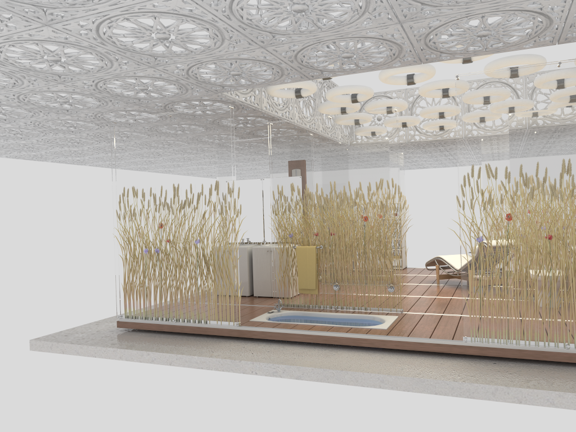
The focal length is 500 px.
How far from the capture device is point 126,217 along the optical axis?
646cm

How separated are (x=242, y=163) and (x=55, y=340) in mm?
4031

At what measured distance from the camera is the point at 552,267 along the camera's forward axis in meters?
4.54

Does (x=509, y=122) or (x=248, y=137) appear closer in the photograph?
(x=509, y=122)

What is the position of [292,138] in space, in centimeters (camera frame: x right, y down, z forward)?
(7, -107, 687)

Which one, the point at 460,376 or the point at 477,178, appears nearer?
the point at 460,376

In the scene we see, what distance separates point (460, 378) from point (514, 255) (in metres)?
1.26

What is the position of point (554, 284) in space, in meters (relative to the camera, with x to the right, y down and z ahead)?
(2.43, 0.63, 4.54)

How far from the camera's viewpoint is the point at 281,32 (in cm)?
409

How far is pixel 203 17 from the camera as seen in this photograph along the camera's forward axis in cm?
373

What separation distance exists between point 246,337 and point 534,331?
3130mm

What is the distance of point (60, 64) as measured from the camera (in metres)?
4.72

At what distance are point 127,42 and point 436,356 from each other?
13.5 feet

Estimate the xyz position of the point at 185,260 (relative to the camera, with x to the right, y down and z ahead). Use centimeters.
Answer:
(-126, 55, 611)

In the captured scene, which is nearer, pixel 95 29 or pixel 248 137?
pixel 95 29

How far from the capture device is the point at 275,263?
276 inches

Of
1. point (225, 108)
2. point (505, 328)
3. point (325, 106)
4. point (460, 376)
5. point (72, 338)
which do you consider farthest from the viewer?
point (325, 106)

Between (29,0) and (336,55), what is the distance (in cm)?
260

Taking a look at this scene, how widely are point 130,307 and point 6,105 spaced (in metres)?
3.00

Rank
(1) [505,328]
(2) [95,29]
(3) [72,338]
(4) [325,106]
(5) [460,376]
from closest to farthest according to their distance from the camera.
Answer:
(2) [95,29]
(5) [460,376]
(1) [505,328]
(3) [72,338]
(4) [325,106]

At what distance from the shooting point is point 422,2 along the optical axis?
358 cm

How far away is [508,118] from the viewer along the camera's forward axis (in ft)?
15.3

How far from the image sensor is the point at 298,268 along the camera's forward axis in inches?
267
